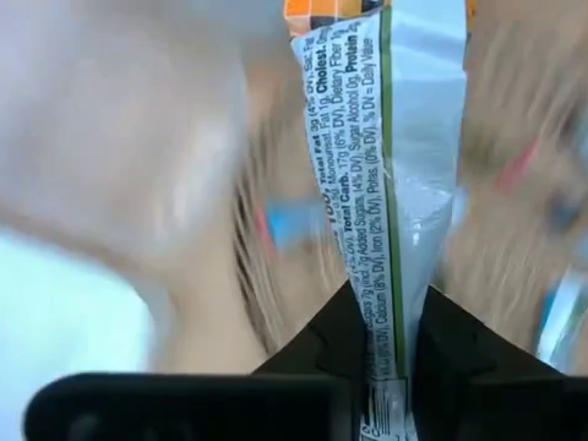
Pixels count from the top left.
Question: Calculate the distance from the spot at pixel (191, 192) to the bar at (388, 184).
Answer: 0.293 m

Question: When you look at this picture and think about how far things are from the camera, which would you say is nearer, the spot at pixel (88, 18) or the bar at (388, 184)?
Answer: the bar at (388, 184)

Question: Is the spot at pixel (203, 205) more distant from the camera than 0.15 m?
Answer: yes

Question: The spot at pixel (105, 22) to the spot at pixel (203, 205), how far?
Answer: 0.189 m

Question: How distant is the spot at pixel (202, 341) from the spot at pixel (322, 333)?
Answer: 0.279 m

